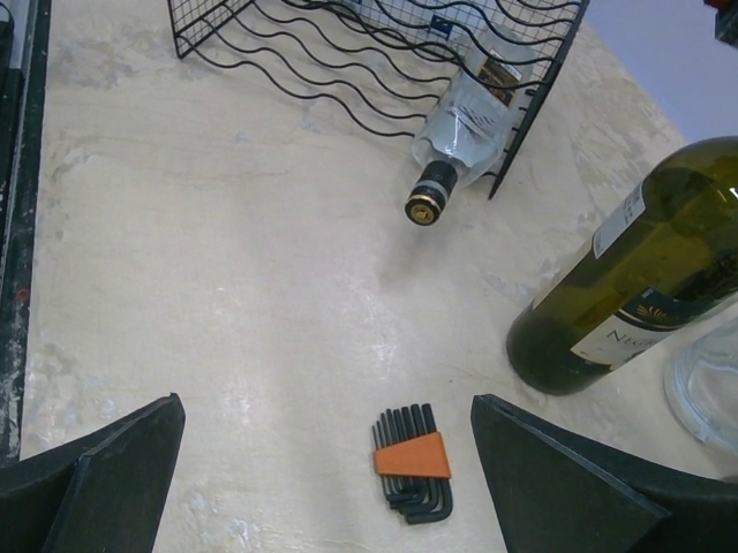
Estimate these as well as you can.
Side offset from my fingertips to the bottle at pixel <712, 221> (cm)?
18.1 cm right
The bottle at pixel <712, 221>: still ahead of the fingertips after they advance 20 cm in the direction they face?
no
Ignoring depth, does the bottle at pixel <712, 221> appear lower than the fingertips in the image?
no
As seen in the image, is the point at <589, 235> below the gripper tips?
no
